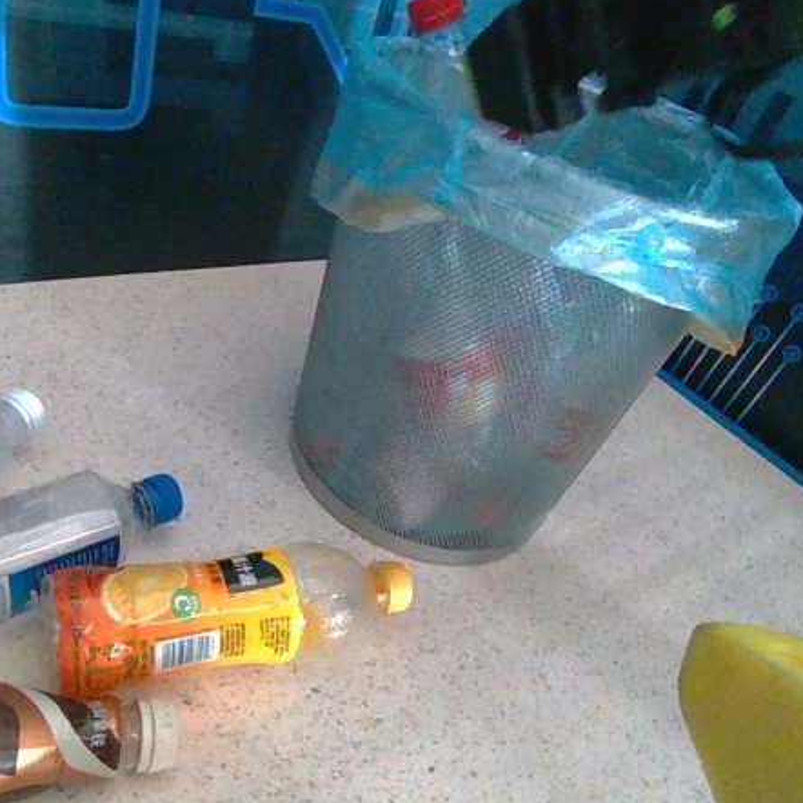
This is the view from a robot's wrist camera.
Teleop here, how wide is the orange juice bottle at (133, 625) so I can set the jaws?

Roughly 5.4 cm

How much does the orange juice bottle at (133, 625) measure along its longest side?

Roughly 20.0 cm

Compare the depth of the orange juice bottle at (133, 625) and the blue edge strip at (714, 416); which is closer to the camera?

The orange juice bottle

